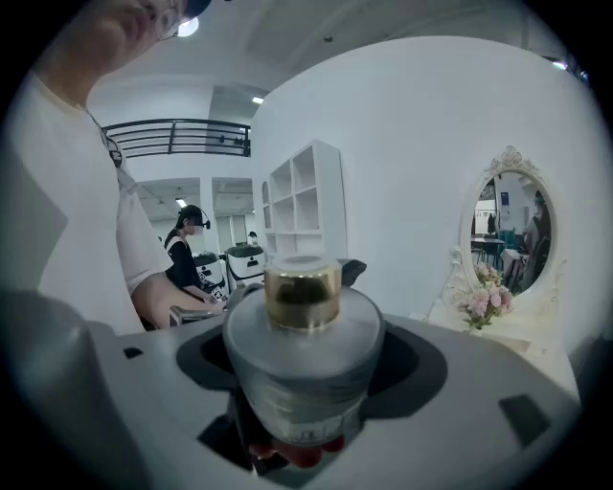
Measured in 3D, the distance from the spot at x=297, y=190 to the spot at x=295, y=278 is 111.2 centimetres.
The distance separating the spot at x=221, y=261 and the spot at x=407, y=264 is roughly 246.5 centimetres.
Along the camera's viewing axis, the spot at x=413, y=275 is 71.1 centimetres out.
